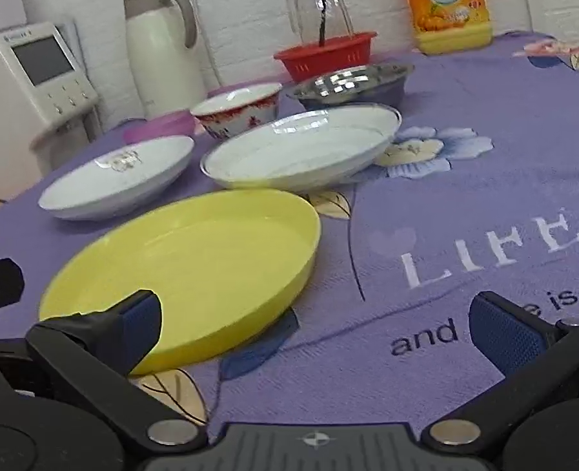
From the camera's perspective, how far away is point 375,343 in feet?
0.650

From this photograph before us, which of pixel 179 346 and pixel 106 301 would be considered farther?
pixel 106 301

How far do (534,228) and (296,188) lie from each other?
0.166 metres

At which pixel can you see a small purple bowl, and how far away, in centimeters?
(161,128), 54.6 centimeters

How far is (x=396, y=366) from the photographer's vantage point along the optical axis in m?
0.184

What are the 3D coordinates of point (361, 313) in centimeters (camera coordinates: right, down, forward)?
(3.3, 3.6, 21.9)

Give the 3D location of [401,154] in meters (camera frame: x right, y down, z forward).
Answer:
(0.091, -0.065, 0.379)

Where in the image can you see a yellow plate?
[190, 265]

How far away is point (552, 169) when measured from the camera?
0.916 feet

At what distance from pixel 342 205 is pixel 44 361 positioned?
0.870ft

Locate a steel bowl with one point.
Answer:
(351,85)

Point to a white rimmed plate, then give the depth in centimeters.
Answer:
(303,150), 43.5 centimeters

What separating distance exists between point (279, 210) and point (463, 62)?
466mm

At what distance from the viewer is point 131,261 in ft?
1.073

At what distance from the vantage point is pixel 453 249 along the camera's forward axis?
24.0cm

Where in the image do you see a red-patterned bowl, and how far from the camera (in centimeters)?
[238,108], 49.3 centimeters

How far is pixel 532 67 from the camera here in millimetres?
515

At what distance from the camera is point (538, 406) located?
6.4 cm

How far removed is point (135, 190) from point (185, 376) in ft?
0.782

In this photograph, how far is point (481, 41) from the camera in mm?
736

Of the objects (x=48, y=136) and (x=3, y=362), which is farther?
(x=48, y=136)

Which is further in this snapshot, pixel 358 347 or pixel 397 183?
pixel 397 183
